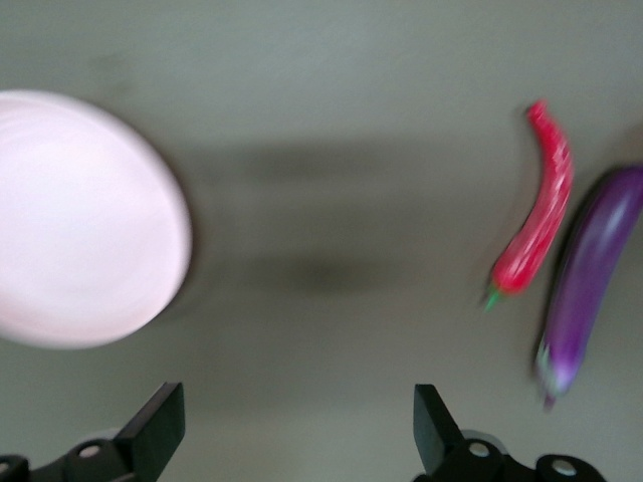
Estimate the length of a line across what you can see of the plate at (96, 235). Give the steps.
Real span ≈ 20.0 cm
Edges: (95, 106), (95, 345)
Span in the image = 345 − 106 = 239 px
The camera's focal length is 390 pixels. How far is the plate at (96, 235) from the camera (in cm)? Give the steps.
Depth = focal length × real span / span in the image = 390 × 20.0 / 239 = 32.6 cm
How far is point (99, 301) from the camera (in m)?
0.336
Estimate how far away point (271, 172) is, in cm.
31.6
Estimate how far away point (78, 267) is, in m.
0.324
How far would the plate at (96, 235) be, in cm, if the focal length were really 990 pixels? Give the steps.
Depth = focal length × real span / span in the image = 990 × 20.0 / 239 = 82.8 cm
